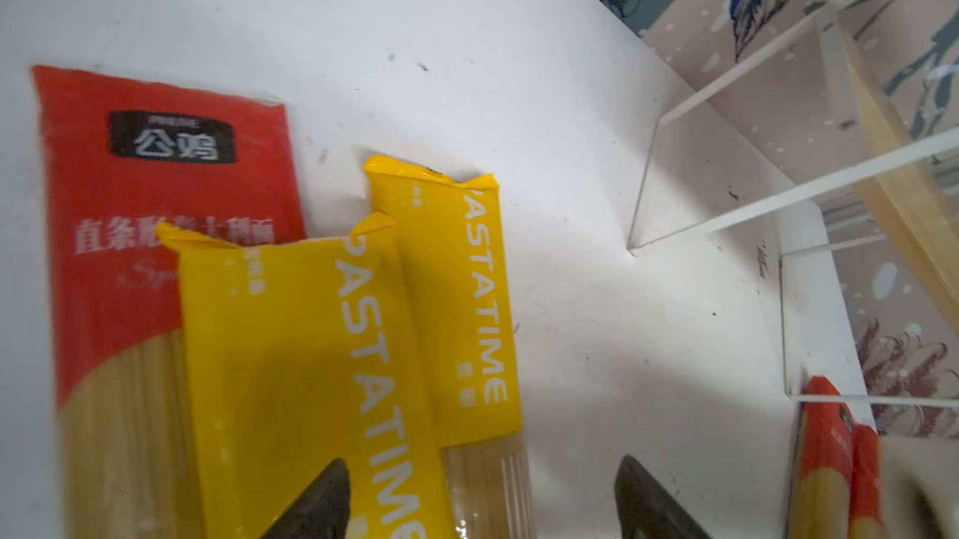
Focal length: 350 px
To touch the top yellow packet seen at (302, 368) and then the red-ended packet seen at (152, 152), should the gripper travel to the left or right?
left
If the photo were mistakenly rotated 180 degrees and then flipped left-to-right, which side of centre would the top yellow packet seen at (302, 368) be on, right or left?
left
Treating the picture as a map oriented with north at the top, which is further south: the top yellow packet seen at (302, 368) or the red-ended packet seen at (152, 152)?
the top yellow packet
If this photo were flipped upside down, would the red-ended packet seen at (152, 152) appear above the top yellow packet seen at (302, 368)?
no
